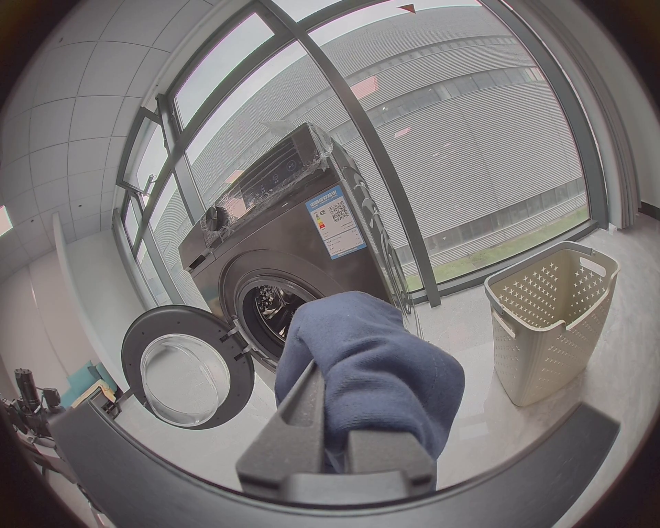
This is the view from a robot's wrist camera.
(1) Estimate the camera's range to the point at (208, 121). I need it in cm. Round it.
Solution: 110
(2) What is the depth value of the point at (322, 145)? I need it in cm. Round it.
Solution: 26
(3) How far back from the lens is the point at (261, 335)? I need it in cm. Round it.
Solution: 54
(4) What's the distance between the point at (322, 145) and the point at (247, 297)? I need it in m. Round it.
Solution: 0.42
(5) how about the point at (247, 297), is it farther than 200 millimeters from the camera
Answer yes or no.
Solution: Yes.
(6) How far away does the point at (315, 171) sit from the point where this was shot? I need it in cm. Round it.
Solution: 26
